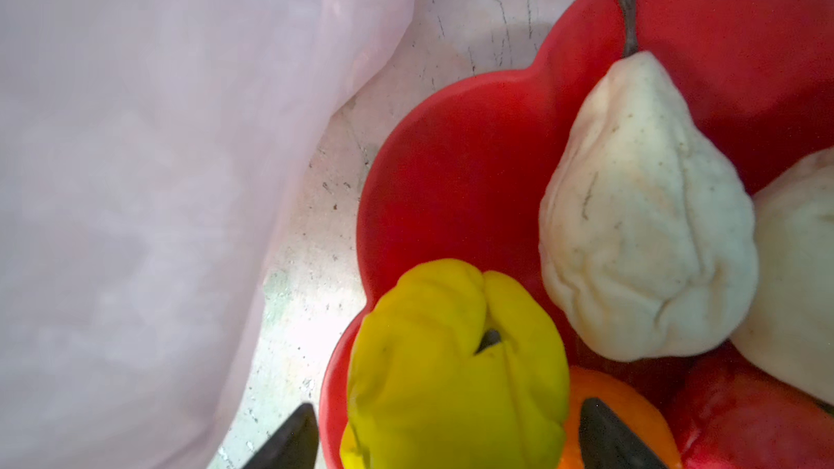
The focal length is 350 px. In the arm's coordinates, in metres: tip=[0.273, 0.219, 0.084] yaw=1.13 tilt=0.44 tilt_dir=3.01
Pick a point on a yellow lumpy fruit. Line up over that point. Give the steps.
Yellow lumpy fruit: pixel (450, 390)
Spot straight below the gripper: (440, 412)
Error right in the image ~ 0.004 m
Error up in the image ~ 0.012 m
Image right, in the arm's axes = (cos(yaw), sin(yaw)) = (cos(1.13), sin(1.13)) = (0.427, 0.904)
Image up, in the arm's axes = (-sin(yaw), cos(yaw)) = (-0.904, 0.427)
Move = error right * image right + error up * image up = 0.004 * (0.427, 0.904) + 0.012 * (-0.904, 0.427) = (-0.009, 0.009) m
Target = tip + move = (0.273, 0.219) + (-0.009, 0.009) = (0.264, 0.228) m
Length of the move = sqrt((-0.009)**2 + 0.009**2) = 0.013 m
Lined up before the move (within 0.02 m)? 0.013 < 0.02, so yes
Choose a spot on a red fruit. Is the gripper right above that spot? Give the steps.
Red fruit: pixel (778, 442)
Spot straight below the gripper: (440, 412)
Error right in the image ~ 0.093 m
Error up in the image ~ -0.008 m
Image right, in the arm's axes = (cos(yaw), sin(yaw)) = (cos(1.13), sin(1.13)) = (0.427, 0.904)
Image up, in the arm's axes = (-sin(yaw), cos(yaw)) = (-0.904, 0.427)
Move = error right * image right + error up * image up = 0.093 * (0.427, 0.904) + (-0.008) * (-0.904, 0.427) = (0.047, 0.081) m
Target = tip + move = (0.273, 0.219) + (0.047, 0.081) = (0.320, 0.300) m
Length of the move = sqrt(0.047**2 + 0.081**2) = 0.094 m
Lined up (within 0.02 m)? 0.094 >= 0.02, so no
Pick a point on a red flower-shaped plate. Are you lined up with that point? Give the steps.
Red flower-shaped plate: pixel (450, 175)
Spot straight below the gripper: (440, 412)
Error right in the image ~ -0.001 m
Error up in the image ~ 0.061 m
Image right, in the arm's axes = (cos(yaw), sin(yaw)) = (cos(1.13), sin(1.13)) = (0.427, 0.904)
Image up, in the arm's axes = (-sin(yaw), cos(yaw)) = (-0.904, 0.427)
Move = error right * image right + error up * image up = -0.001 * (0.427, 0.904) + 0.061 * (-0.904, 0.427) = (-0.056, 0.025) m
Target = tip + move = (0.273, 0.219) + (-0.056, 0.025) = (0.217, 0.244) m
Length of the move = sqrt((-0.056)**2 + 0.025**2) = 0.061 m
Lined up (within 0.02 m)? 0.061 >= 0.02, so no
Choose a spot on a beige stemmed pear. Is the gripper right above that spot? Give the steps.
Beige stemmed pear: pixel (645, 227)
Spot straight below the gripper: (440, 412)
Error right in the image ~ 0.054 m
Error up in the image ~ 0.047 m
Image right, in the arm's axes = (cos(yaw), sin(yaw)) = (cos(1.13), sin(1.13)) = (0.427, 0.904)
Image up, in the arm's axes = (-sin(yaw), cos(yaw)) = (-0.904, 0.427)
Move = error right * image right + error up * image up = 0.054 * (0.427, 0.904) + 0.047 * (-0.904, 0.427) = (-0.019, 0.069) m
Target = tip + move = (0.273, 0.219) + (-0.019, 0.069) = (0.254, 0.288) m
Length of the move = sqrt((-0.019)**2 + 0.069**2) = 0.072 m
Lined up (within 0.02 m)? 0.072 >= 0.02, so no
